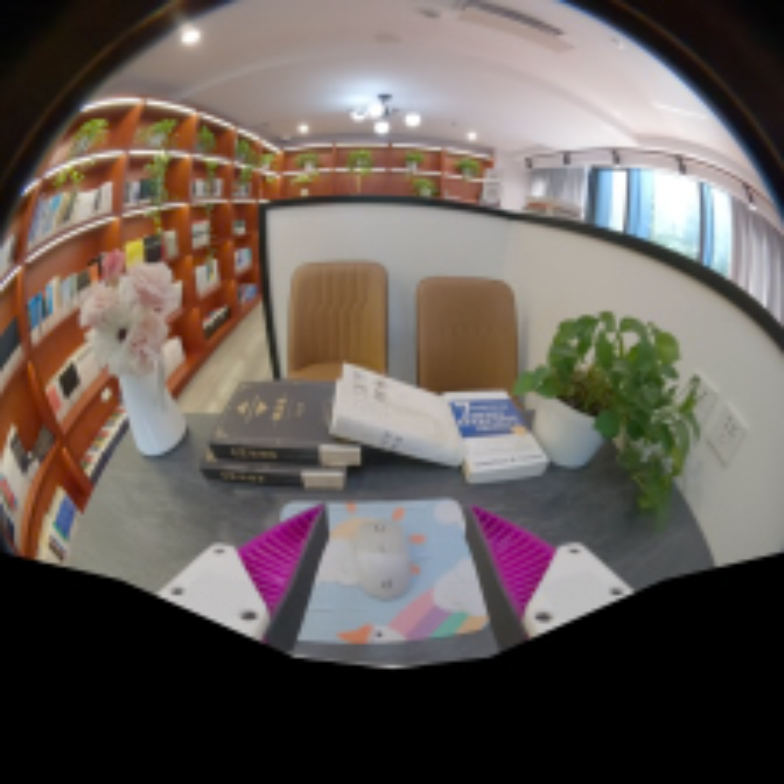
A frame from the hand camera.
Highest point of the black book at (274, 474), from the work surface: 3.1cm
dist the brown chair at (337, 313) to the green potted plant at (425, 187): 365.9cm
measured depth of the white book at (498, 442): 48.4cm
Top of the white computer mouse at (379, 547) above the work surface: 3.5cm
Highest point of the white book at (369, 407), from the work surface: 10.8cm
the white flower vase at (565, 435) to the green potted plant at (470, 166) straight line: 463.3cm
